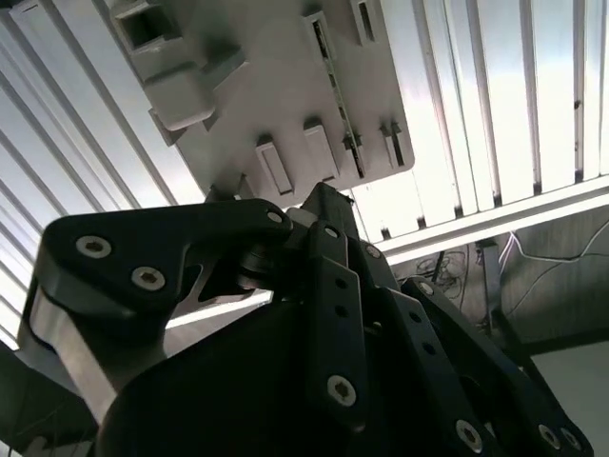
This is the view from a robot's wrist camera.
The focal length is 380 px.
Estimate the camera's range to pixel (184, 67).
Somewhere near 192 mm.
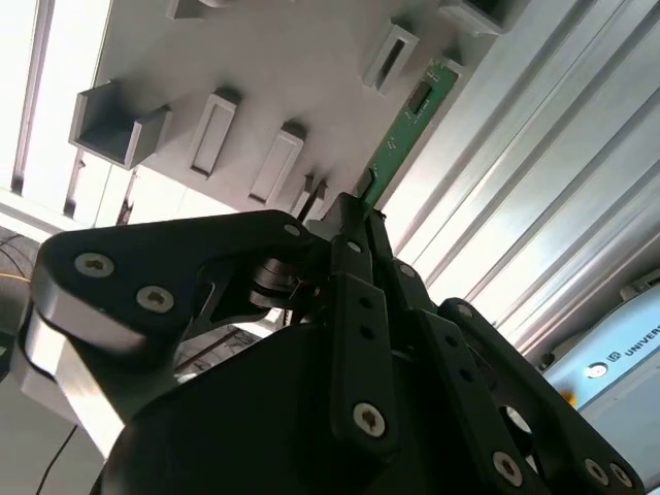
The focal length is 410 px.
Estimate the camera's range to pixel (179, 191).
Somewhere near 305 mm.
